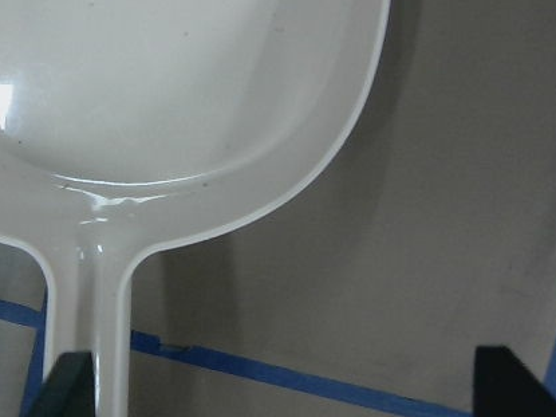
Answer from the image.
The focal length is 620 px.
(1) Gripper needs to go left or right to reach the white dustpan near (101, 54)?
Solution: It's left for the white dustpan near (101, 54).
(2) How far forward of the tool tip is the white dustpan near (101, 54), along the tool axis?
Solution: 13.5 centimetres from the fingertips.
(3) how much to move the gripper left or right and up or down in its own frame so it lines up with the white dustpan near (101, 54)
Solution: The gripper should go 7.5 centimetres left and 8.4 centimetres up.
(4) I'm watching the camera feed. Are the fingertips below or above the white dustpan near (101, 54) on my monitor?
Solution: In the photo, the fingertips are below the white dustpan near (101, 54).
